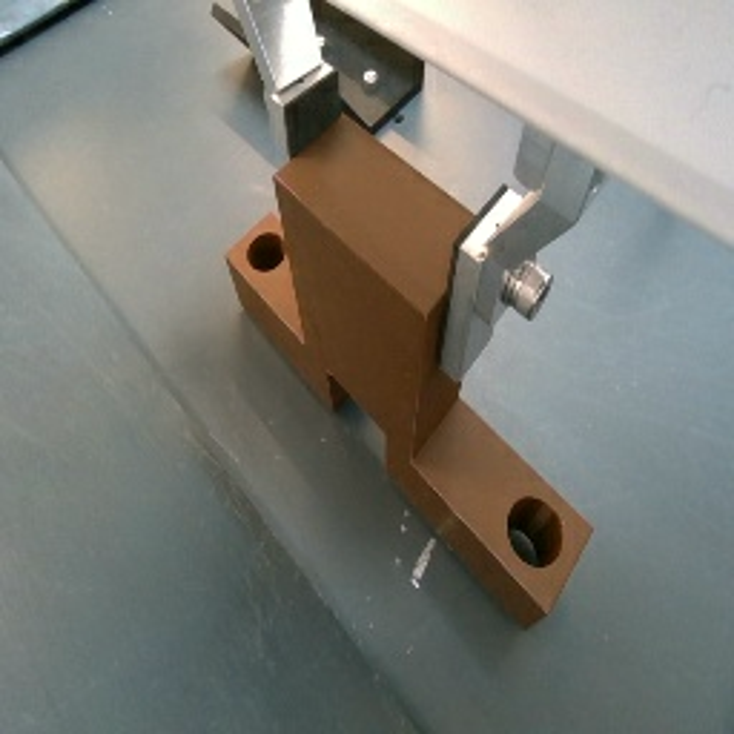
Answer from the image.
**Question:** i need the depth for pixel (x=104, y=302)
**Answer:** Approximately 23.5 centimeters.

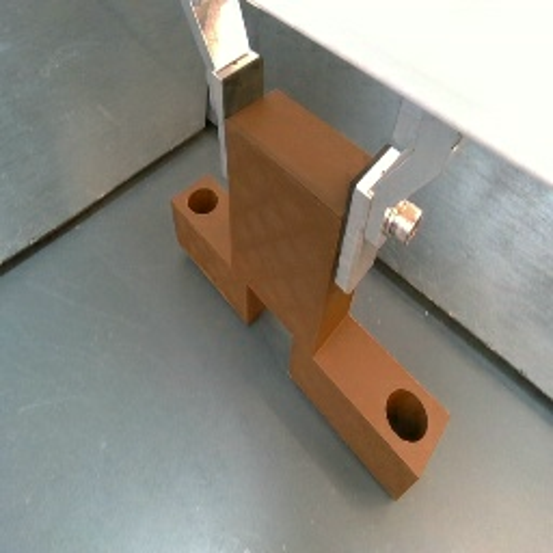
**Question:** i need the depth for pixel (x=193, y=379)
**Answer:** Approximately 19.7 centimeters.

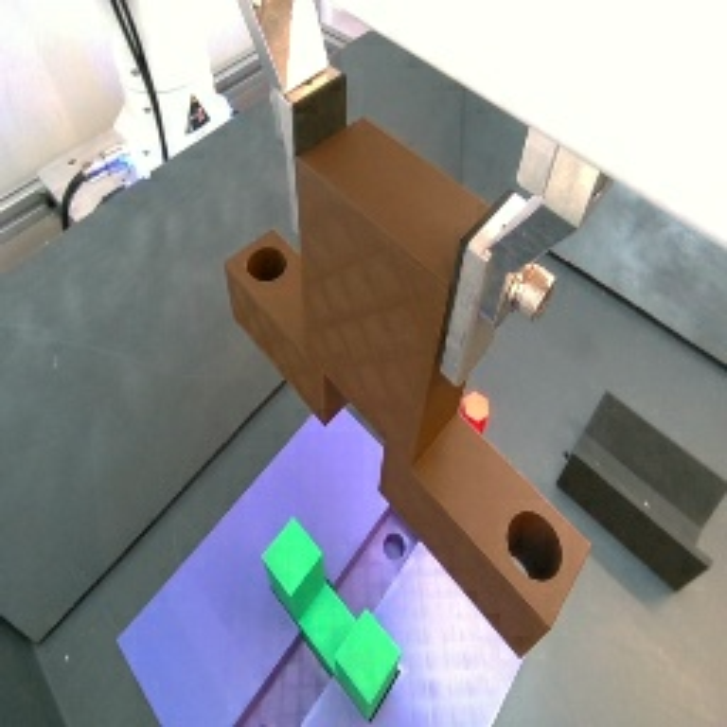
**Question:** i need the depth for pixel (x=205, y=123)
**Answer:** Approximately 56.6 centimeters.

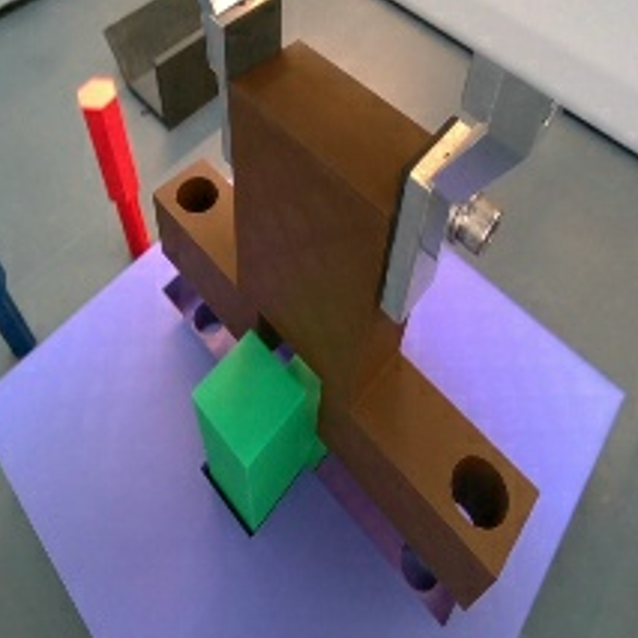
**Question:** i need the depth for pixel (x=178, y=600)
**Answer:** Approximately 18.7 centimeters.

